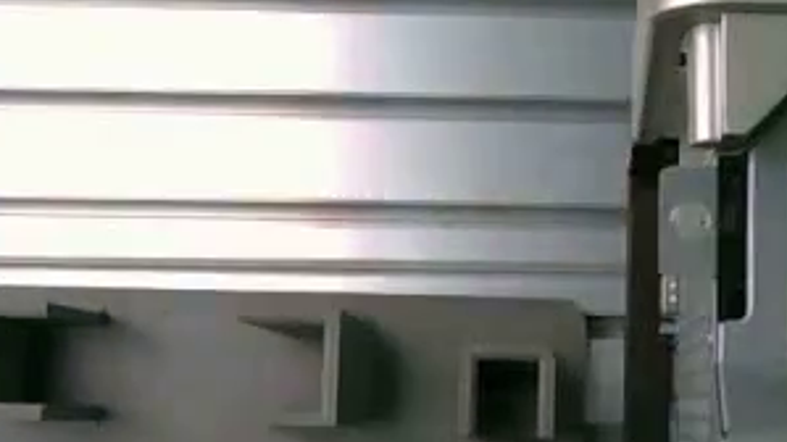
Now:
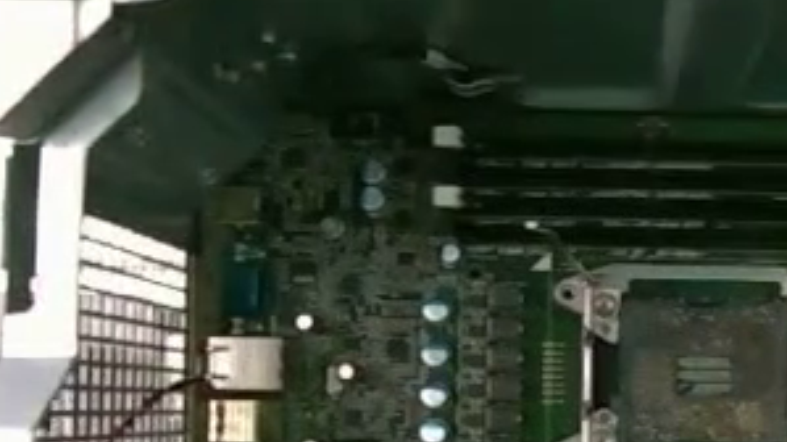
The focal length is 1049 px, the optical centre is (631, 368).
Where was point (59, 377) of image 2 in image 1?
[777, 381]
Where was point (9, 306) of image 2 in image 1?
[723, 314]
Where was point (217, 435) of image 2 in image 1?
hidden
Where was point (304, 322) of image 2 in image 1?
hidden
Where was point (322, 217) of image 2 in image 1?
hidden
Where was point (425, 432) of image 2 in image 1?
out of view
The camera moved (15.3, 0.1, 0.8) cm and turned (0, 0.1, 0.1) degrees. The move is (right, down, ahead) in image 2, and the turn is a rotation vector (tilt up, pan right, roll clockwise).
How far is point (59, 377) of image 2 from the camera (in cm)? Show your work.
Same point in image 1: (777, 381)
Lens distortion: small
Corrected for the turn = (777, 381) rotated by (0, -0.1, -0.1) degrees = (775, 381)
Parallax in x = 775 - 59 = 716 px
Pixels from centre = 775 - 631 = 144 px
Depth = (focal length * move right - pixels from centre * move ahead) / parallax = (1049 * 15.3 - 144 * 0.8) / 716 = (16049.7 - 115.2) / 716 = 15934.5 / 716 = 22.3 cm
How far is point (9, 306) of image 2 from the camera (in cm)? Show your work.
Same point in image 1: (723, 314)
Lens distortion: too large to triangulate
Depth by eye ~ 22.2 cm
